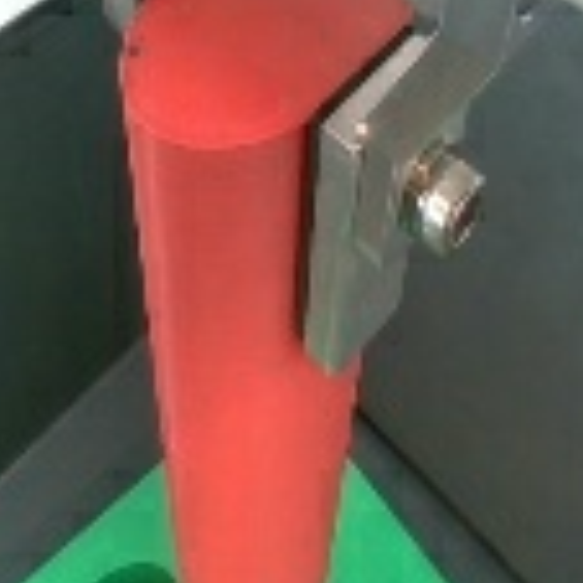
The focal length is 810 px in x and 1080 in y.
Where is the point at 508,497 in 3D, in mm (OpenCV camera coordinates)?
(104, 75, 393)

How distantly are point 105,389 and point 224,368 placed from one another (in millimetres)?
295

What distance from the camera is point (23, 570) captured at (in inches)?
14.49

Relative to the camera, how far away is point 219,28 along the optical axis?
0.411 feet

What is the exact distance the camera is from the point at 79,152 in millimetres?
375

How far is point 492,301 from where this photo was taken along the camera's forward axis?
39.8cm

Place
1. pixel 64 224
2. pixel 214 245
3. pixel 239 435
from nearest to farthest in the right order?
1. pixel 214 245
2. pixel 239 435
3. pixel 64 224

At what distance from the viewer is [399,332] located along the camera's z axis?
419 millimetres

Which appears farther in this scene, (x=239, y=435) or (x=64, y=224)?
(x=64, y=224)

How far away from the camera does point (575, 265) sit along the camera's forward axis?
15.00 inches

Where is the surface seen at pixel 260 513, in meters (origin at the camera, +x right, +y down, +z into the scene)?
(-0.007, 0.037, 0.176)

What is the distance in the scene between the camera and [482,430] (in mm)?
399

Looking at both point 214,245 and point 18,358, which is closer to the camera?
point 214,245

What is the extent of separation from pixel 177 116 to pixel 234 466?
66 millimetres

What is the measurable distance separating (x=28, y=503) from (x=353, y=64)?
12.47 inches

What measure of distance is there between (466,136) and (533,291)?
0.07 meters

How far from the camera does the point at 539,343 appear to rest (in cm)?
38.8

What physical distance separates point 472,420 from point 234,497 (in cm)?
25.2

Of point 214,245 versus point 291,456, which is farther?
point 291,456

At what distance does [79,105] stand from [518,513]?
0.826ft

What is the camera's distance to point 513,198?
39.4cm

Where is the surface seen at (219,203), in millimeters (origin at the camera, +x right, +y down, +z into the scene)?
(-11, -10, 120)

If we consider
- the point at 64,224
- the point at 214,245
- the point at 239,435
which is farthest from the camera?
the point at 64,224
